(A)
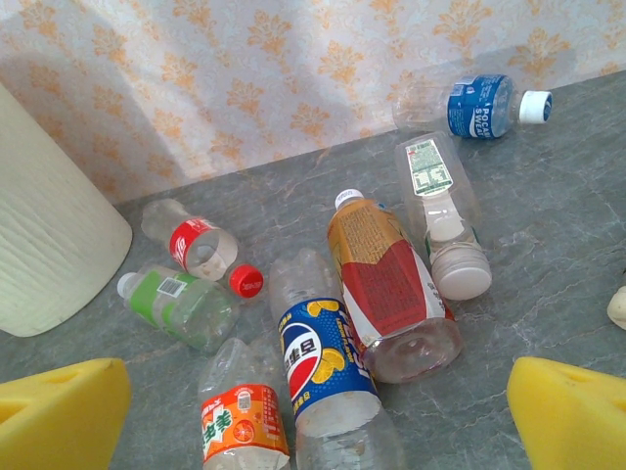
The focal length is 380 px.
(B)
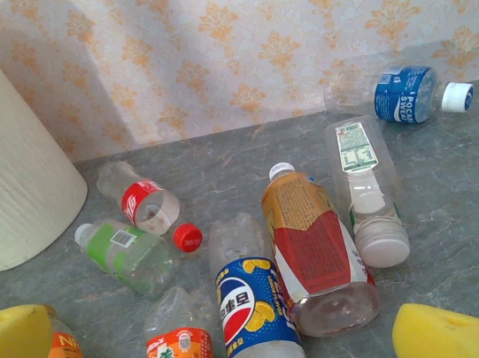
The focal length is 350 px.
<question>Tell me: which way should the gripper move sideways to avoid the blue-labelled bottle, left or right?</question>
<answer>Left</answer>
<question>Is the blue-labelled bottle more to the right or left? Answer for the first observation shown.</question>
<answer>Right</answer>
